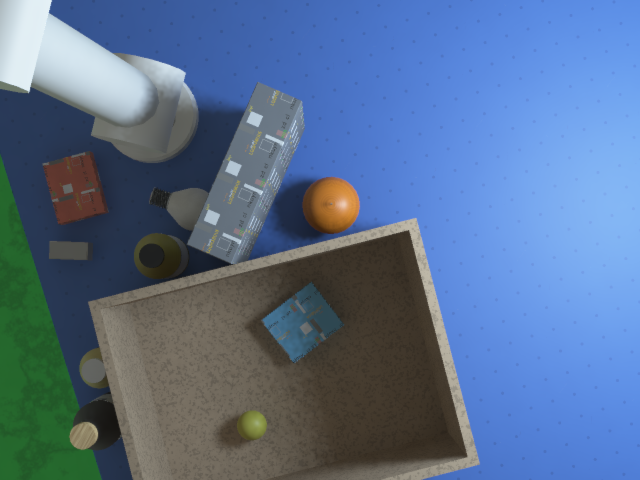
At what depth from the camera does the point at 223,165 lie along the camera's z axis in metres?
1.39

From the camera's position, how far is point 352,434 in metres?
1.66

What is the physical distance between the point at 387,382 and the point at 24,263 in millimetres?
1180

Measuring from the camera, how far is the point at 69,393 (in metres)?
2.58

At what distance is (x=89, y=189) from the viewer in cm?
163.7

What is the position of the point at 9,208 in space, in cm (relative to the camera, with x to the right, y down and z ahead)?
(-65.7, -6.7, 258.6)

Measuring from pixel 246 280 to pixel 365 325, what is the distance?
173 mm

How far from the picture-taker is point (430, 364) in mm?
1658

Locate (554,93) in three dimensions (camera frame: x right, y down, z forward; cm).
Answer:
(32.0, -20.0, 166.9)

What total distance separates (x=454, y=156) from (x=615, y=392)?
38.8 cm

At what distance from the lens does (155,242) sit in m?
1.52

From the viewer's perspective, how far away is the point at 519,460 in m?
1.66

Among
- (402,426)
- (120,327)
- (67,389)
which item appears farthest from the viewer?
(67,389)

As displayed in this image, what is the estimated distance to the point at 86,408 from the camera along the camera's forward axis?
59.43 inches

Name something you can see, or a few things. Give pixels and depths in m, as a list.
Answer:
- box [249, 176]: 1.385 m

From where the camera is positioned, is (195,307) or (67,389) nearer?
(195,307)

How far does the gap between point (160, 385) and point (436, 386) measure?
1.227 ft

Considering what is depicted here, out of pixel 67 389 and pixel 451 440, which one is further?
pixel 67 389
